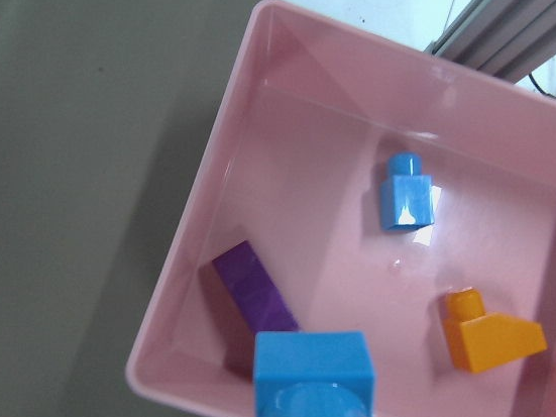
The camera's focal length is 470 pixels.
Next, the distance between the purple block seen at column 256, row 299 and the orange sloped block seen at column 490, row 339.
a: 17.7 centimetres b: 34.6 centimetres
a
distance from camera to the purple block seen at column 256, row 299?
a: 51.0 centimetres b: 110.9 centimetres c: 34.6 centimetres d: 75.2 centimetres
c
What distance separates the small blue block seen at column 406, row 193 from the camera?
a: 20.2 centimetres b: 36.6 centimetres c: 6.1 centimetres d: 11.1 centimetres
b
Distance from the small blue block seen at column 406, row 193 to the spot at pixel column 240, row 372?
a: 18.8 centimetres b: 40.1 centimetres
a
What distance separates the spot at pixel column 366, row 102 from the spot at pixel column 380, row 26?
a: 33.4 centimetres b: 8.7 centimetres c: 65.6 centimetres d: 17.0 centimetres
d
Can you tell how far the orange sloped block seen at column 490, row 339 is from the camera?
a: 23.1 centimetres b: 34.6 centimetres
b
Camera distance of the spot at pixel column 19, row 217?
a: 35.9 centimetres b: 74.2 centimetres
a
